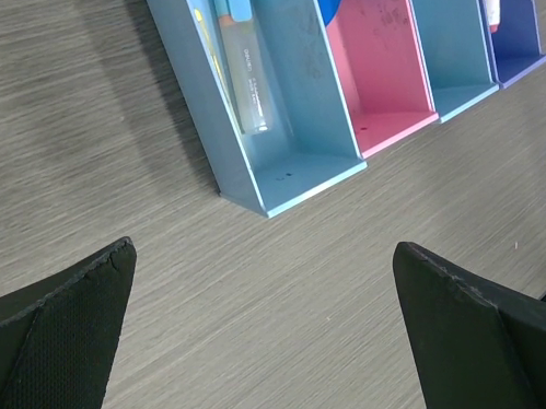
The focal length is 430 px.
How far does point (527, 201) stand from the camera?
513mm

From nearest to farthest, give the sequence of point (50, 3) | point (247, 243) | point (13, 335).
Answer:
point (13, 335)
point (50, 3)
point (247, 243)

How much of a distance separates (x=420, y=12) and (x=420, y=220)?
0.189 meters

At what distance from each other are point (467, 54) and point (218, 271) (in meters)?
0.257

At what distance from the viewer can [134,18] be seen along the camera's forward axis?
0.259 meters

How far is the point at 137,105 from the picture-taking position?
268 mm

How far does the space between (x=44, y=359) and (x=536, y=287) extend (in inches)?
23.93

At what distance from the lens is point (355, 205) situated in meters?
0.371

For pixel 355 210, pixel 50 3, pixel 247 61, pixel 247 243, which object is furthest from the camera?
pixel 355 210

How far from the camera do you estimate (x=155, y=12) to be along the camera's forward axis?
0.835 feet

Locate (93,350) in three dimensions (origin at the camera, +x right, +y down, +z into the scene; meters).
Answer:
(-0.048, 0.039, 0.116)

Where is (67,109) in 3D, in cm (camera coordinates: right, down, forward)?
(-11.9, -5.5, 24.8)

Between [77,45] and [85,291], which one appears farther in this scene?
[77,45]

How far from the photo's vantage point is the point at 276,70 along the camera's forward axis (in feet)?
0.987

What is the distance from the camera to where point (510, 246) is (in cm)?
50.6

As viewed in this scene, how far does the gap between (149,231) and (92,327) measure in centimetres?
17.2

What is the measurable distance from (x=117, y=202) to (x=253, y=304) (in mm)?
129

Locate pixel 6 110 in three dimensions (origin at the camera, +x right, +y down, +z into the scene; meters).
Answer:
(-0.146, -0.051, 0.233)

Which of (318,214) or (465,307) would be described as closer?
(465,307)

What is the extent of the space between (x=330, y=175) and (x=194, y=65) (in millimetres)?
102

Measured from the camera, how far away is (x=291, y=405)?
0.364 m

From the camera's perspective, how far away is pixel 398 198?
398mm

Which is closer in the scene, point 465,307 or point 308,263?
point 465,307
